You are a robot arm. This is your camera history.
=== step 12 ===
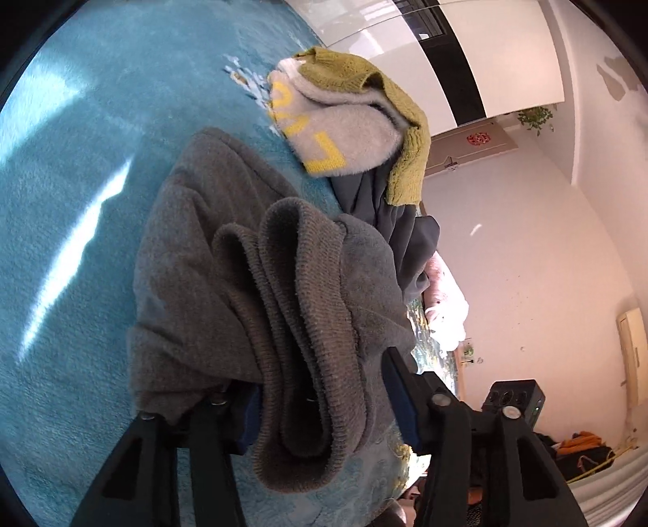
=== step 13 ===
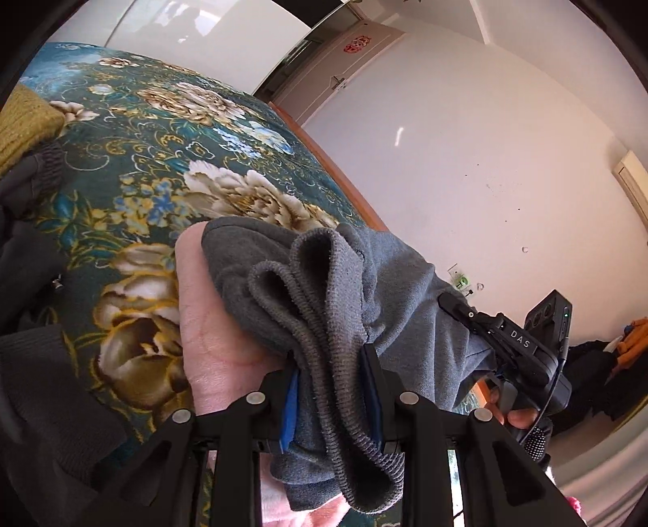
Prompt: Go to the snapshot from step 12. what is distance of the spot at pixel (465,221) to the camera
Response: 237.7 centimetres

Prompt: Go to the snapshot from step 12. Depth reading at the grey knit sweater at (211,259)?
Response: 10.4 centimetres

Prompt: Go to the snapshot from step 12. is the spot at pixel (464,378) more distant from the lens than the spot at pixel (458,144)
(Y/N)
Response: N

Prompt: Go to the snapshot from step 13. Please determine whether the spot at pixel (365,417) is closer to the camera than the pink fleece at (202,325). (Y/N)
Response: Y

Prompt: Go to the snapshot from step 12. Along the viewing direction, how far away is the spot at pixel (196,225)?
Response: 10.4 centimetres

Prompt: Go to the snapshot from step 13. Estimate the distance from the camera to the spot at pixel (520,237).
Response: 129.0 centimetres

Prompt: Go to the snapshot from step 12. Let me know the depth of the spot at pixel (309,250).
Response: 9.8 centimetres

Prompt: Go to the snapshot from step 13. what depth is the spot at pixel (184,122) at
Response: 35.2 centimetres

